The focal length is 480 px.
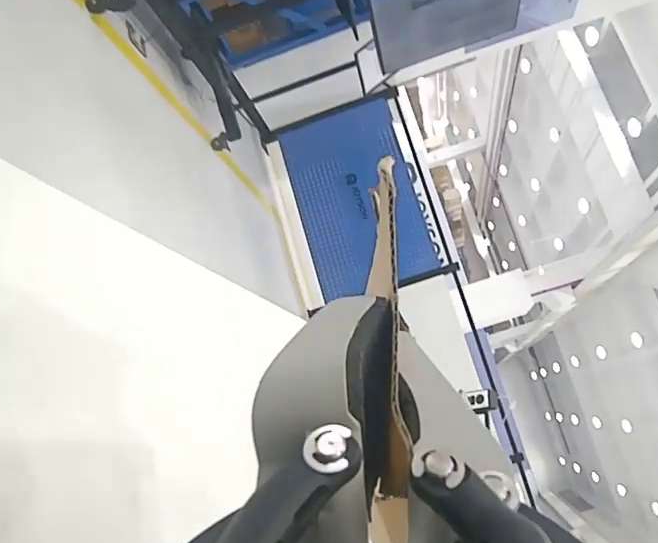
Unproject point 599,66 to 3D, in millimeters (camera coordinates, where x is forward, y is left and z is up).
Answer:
(4915, -2800, 2151)

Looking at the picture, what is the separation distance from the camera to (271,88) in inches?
137.97

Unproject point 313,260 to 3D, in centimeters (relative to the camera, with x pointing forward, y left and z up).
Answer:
(382.5, 11.7, 8.1)

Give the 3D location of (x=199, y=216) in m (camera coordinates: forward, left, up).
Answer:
(2.303, 0.583, 0.244)

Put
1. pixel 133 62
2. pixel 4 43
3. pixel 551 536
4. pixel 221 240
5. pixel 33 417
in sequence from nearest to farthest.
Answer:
pixel 551 536 < pixel 33 417 < pixel 4 43 < pixel 133 62 < pixel 221 240

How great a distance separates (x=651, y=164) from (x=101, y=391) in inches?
229.03

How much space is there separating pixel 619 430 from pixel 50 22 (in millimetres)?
7718

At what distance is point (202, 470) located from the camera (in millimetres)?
396

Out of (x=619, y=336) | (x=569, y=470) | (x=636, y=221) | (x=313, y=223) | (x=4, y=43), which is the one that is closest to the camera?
(x=4, y=43)

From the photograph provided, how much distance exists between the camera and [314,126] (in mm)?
4081

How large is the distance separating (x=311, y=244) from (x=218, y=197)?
1310 millimetres

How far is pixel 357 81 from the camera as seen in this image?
12.146 feet

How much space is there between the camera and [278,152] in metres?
4.172

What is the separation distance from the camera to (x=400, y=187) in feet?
12.445

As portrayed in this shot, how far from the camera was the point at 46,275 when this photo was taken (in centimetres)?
30.0

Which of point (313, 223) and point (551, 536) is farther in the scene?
point (313, 223)

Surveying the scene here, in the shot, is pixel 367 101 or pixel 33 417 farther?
pixel 367 101

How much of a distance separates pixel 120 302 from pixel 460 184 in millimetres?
6575

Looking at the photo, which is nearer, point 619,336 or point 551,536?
point 551,536

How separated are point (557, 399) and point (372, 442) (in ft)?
27.219

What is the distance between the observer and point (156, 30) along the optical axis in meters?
2.580

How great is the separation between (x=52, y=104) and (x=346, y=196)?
2.550 m

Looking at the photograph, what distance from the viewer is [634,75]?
464.6cm
